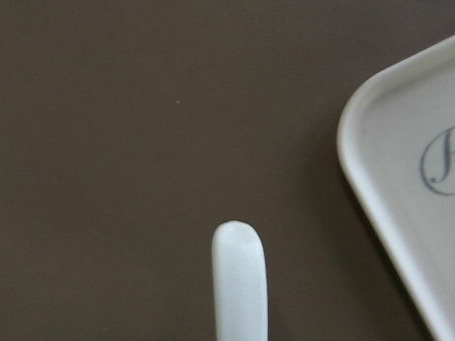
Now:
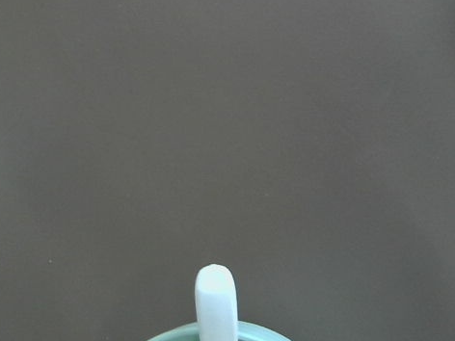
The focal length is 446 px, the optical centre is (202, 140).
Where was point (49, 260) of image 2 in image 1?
out of view
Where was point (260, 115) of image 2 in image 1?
[98, 242]
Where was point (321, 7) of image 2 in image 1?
[164, 137]
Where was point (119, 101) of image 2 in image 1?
out of view
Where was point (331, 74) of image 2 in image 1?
[170, 210]
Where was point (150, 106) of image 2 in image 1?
out of view
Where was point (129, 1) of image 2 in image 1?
out of view
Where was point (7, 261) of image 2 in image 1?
out of view
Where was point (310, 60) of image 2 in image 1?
[151, 192]
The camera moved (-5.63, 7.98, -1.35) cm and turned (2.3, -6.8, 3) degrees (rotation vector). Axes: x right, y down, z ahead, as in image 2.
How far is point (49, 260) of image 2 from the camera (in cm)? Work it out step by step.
Match in image 1: out of view, so can't triangulate
Depth ≈ 29.7 cm
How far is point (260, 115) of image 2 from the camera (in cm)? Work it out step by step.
Match in image 1: (98, 242)
Lens distortion: small
Corrected for the turn = (98, 242) rotated by (-2.3, 6.8, -3) degrees = (158, 263)
Shift in y = 263 - 115 = 148 px
Pixels from centre = 263 - 140 = 123 px
Depth = (focal length · move down - pixels from centre · move ahead) / shift = (446 · 7.98 - 123 · (-1.35)) / 148 = (3559.08 - (-166.05)) / 148 = 3725.13 / 148 = 25.2 cm
